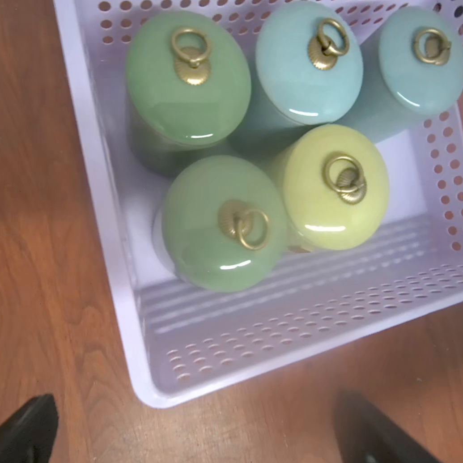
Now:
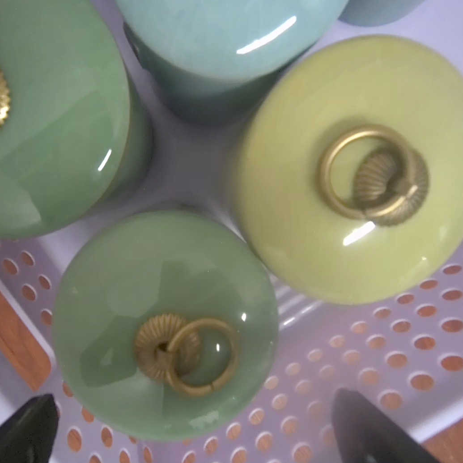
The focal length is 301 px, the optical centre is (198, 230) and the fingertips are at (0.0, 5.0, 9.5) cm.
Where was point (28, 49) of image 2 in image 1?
[221, 64]
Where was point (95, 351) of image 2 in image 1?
[197, 209]
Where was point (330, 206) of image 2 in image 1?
[326, 183]
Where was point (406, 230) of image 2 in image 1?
[353, 209]
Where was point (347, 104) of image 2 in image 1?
[340, 146]
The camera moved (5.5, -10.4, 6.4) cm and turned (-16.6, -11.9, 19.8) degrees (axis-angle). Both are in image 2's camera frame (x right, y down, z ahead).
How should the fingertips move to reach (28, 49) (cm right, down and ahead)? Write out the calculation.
Same point in image 1: (221, 64)
Lens distortion: small
With the camera's turn undone = (221, 64) rotated by (16.6, 11.9, -19.8) degrees = (206, -89)
Shift in x = 206 - 28 = 178 px
Pixels from centre = 206 - 198 = 8 px
Depth = (focal length * move right - pixels from centre * move ahead) / shift = (301 * 5.5 - 8 * 6.4) / 178 = (1655.5 - 51.2) / 178 = 1604.3 / 178 = 9.0 cm
Right of the camera ≈ -5.1 cm
Down from the camera ≈ -5.1 cm
Offset = (right, down, depth) - fingertips = (-5.1, -5.1, 9.0) - (0.0, 5.0, 9.5) = (-5.1, -10.1, -0.5) cm
Is that point where the fingertips would close? no
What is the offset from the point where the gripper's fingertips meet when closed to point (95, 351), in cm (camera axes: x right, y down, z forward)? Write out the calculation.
Same point in image 1: (197, 209)
Lens distortion: small
With the camera's turn undone = (197, 209) rotated by (16.6, 11.9, -19.8) degrees = (238, 108)
Shift in y = 108 - 351 = -243 px
Pixels from centre = 108 - 230 = -122 px
Depth = (focal length * move down - pixels from centre * move ahead) / shift = (301 * (-10.4) - (-122) * 6.4) / (-243) = (-3130.4 - (-780.8)) / (-243) = -2349.6 / (-243) = 9.7 cm
Right of the camera ≈ -3.3 cm
Down from the camera ≈ 3.7 cm
Offset = (right, down, depth) - fingertips = (-3.3, 3.7, 9.7) - (0.0, 5.0, 9.5) = (-3.3, -1.3, 0.2) cm
Is that point where the fingertips would close? maybe
